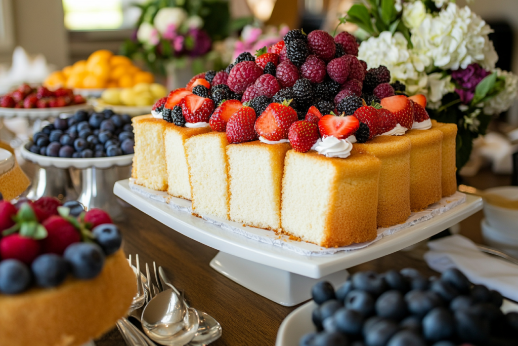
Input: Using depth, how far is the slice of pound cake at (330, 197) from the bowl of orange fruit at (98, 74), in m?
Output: 0.843m
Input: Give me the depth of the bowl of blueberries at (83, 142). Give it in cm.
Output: 82.1cm
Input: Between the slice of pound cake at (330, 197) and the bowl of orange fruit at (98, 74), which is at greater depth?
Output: The bowl of orange fruit
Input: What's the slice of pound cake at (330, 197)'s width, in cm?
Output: 8.3cm
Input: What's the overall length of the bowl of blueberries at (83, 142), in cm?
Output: 14.3cm
